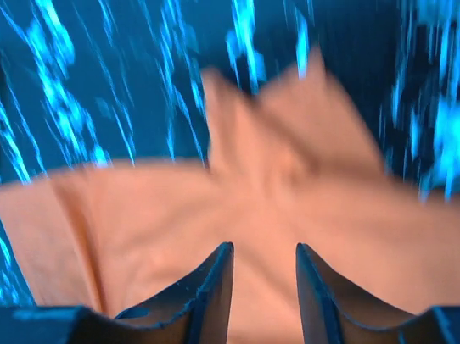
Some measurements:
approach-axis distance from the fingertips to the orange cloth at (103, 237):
12.8 cm
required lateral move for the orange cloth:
left
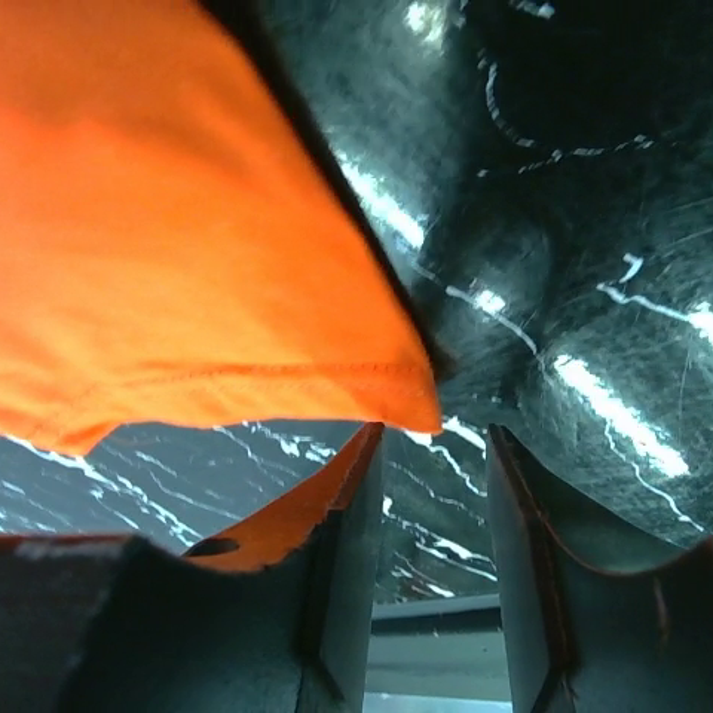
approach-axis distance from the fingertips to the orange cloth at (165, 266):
1.7 cm
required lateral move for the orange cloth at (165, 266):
left
